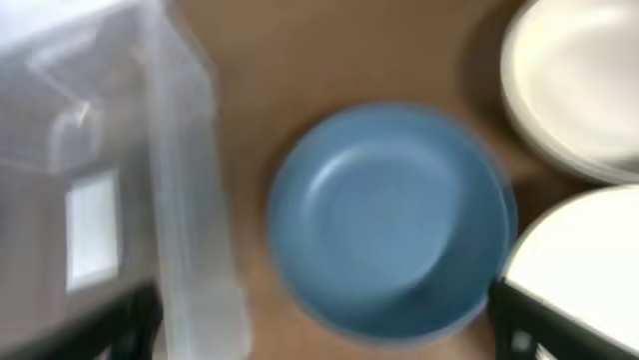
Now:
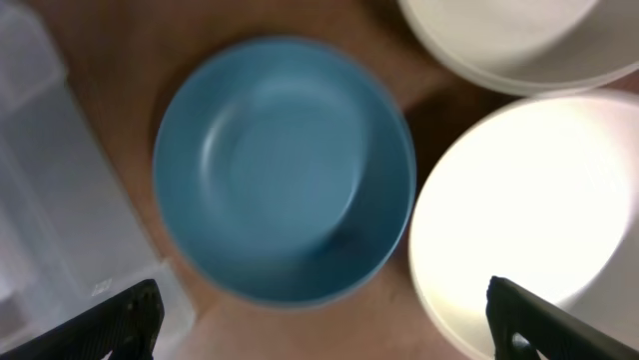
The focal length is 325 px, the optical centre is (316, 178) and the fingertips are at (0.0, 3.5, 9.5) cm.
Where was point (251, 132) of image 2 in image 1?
[354, 181]
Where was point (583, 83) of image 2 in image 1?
out of view
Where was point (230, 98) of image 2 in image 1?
[344, 149]
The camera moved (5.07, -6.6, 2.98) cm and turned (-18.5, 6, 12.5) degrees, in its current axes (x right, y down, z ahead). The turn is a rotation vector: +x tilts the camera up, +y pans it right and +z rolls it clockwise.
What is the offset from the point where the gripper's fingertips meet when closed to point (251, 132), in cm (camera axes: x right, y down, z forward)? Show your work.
Match in image 1: (354, 181)
Lens distortion: small
Corrected for the turn = (354, 181) rotated by (18.5, -6, -12.5) degrees = (309, 69)
Disparity in y = 69 - 132 = -63 px
Pixels from centre = 69 - 178 = -109 px
Depth = (focal length * move down - pixels from centre * move ahead) / disparity = (325 * (-6.6) - (-109) * 2.98) / (-63) = (-2145 - (-324.82)) / (-63) = -1820.18 / (-63) = 28.9 cm
Right of the camera = (x - centre x) * depth / focal length = (251 - 316) * 28.9 / 325 = -5.8 cm
Down from the camera = (y - centre y) * depth / focal length = (132 - 178) * 28.9 / 325 = -4.1 cm
From the fingertips = (right, down, depth) - fingertips = (-5.8, -4.1, 28.9) - (0.0, 3.5, 9.5) = (-5.8, -7.6, 19.4) cm
Between the fingers? no
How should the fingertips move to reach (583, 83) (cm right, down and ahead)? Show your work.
Match in image 1: out of view, so can't triangulate
Depth: about 22.2 cm
Right of the camera: about 18.5 cm
Down from the camera: about -6.6 cm
From the fingertips = (right, down, depth) - fingertips = (18.5, -6.6, 22.2) - (0.0, 3.5, 9.5) = (18.5, -10.1, 12.7) cm
Between the fingers? no
